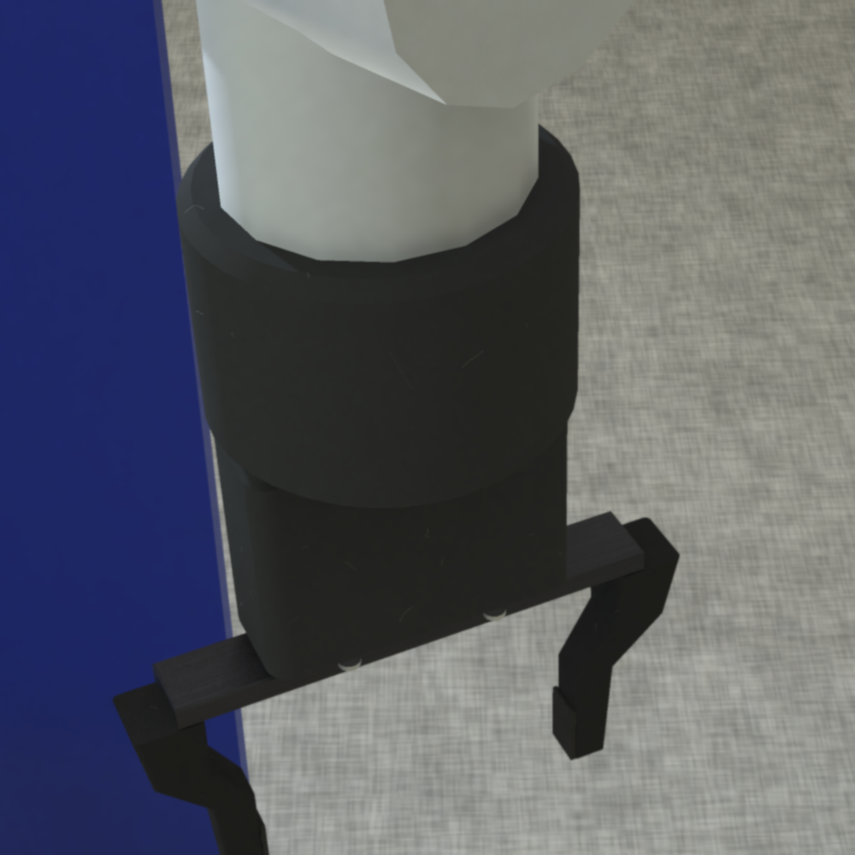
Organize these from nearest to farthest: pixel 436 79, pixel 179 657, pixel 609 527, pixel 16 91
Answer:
pixel 436 79, pixel 179 657, pixel 609 527, pixel 16 91

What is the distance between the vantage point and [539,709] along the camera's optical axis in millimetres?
2047

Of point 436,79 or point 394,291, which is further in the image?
point 394,291

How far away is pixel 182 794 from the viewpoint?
427mm

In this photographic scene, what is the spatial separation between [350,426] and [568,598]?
6.027ft

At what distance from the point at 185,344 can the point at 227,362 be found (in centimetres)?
37.3

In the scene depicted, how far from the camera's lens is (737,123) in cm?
296.0

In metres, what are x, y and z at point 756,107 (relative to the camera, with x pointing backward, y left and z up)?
(-2.996, -0.496, 0.484)

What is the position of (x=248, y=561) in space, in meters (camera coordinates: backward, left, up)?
(-0.398, 0.036, -0.027)

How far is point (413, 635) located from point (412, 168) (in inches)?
4.88

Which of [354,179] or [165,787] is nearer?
[354,179]

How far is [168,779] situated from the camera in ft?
1.384

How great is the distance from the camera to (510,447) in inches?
14.43

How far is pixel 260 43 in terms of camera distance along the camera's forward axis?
0.321 metres

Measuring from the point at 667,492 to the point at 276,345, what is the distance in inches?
78.25

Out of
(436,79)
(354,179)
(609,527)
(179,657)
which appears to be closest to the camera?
(436,79)

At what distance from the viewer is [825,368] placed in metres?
2.489

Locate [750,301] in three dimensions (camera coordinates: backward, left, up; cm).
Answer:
(-260.4, -42.4, 16.6)

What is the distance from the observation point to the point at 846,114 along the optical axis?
2.973m

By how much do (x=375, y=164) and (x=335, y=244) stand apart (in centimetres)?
1.8

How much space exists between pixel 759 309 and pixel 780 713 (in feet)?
2.342

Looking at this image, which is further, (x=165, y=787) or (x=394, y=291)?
(x=165, y=787)

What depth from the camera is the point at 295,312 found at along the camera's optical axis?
341mm
